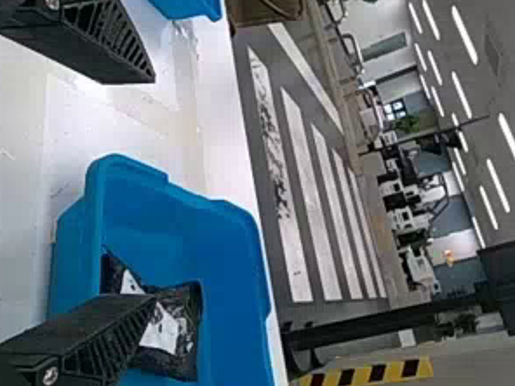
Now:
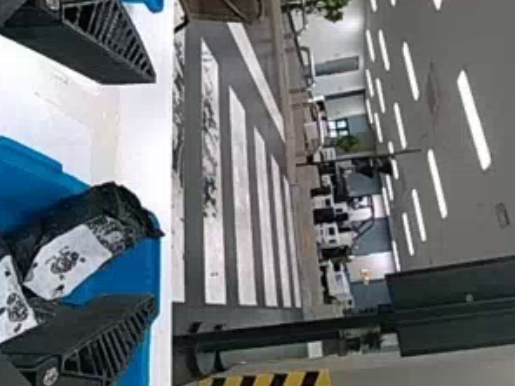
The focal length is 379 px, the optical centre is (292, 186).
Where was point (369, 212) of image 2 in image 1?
[442, 191]
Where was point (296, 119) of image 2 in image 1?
[351, 108]
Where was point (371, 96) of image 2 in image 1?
[424, 70]
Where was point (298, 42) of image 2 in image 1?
[340, 31]
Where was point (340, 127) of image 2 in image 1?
[396, 109]
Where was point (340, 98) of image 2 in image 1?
[391, 79]
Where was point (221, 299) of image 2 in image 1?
[307, 297]
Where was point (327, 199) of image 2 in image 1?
[396, 183]
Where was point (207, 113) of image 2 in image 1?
[265, 118]
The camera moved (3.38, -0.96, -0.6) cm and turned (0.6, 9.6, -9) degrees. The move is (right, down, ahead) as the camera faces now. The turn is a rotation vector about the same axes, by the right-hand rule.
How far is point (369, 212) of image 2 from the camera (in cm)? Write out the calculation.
Match in image 1: (442, 191)
Lens distortion: small
With the camera's turn undone = (442, 191) rotated by (-0.6, -9.6, 9) degrees = (370, 212)
Shift in x = 370 - 369 = 1 px, too small to triangulate
Depth by eye ≈ 747.7 cm
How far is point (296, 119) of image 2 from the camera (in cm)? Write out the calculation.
Match in image 1: (351, 108)
Lens distortion: small
With the camera's turn undone = (351, 108) rotated by (-0.6, -9.6, 9) degrees = (298, 118)
Shift in x = 298 - 296 = 2 px, too small to triangulate
Depth by eye ≈ 713.7 cm
